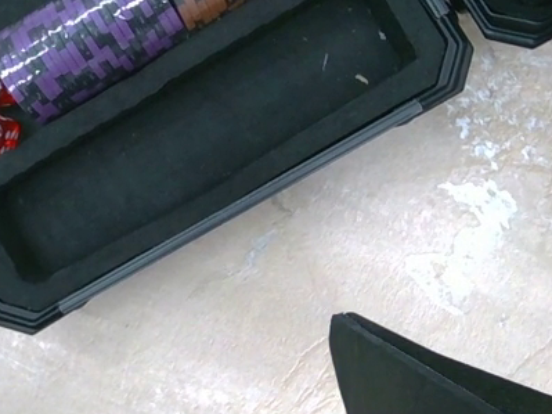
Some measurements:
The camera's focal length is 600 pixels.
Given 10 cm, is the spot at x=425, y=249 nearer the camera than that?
No
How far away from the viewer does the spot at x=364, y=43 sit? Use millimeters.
248 mm
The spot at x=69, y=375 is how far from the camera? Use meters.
0.281 m
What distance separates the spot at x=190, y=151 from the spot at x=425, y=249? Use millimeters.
116 mm
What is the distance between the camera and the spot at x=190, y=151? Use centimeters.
24.6 cm
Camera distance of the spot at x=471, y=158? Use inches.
11.2 in
